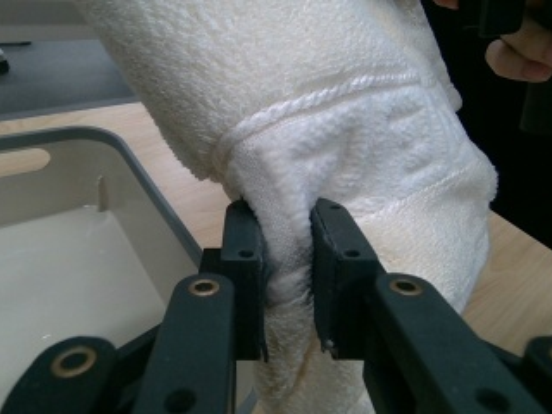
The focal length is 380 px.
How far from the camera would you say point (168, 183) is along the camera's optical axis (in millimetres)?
416

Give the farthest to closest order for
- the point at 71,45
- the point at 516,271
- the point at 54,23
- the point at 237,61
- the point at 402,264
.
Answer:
the point at 71,45 > the point at 54,23 > the point at 516,271 > the point at 402,264 > the point at 237,61

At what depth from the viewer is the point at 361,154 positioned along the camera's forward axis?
0.367 feet

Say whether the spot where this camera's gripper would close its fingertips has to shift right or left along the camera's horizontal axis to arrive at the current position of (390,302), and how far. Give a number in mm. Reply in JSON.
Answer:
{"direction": "right", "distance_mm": 20}

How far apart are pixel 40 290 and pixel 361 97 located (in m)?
0.288

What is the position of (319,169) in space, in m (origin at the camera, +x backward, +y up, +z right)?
(-0.101, 0.010, 0.011)

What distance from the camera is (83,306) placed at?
281 millimetres

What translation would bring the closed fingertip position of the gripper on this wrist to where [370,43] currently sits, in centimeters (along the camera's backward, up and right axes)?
(-0.1, 5.7, 2.8)

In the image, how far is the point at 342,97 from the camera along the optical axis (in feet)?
0.344

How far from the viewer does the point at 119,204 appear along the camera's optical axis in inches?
13.26

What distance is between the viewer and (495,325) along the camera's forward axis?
381mm

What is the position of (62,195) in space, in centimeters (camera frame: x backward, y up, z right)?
(-33.2, 1.0, -19.8)

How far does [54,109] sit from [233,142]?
5.427ft

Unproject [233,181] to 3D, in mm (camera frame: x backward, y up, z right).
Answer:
(-94, 6, -11)

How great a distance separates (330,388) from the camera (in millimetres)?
96

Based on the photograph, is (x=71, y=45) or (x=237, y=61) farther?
(x=71, y=45)

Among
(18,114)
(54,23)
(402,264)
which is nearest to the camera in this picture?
(402,264)

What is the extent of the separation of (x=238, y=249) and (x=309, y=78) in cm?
4.9

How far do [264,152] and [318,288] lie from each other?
0.115 feet

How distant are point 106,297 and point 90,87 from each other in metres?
1.637

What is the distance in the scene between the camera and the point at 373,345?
7.5 cm

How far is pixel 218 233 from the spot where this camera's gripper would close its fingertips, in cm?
27.1

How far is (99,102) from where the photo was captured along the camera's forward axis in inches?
61.33

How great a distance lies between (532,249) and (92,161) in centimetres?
52.4

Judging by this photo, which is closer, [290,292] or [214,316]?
[214,316]

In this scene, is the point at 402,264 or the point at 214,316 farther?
the point at 402,264

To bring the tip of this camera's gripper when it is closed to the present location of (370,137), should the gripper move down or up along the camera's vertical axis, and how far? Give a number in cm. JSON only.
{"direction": "up", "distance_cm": 2.8}
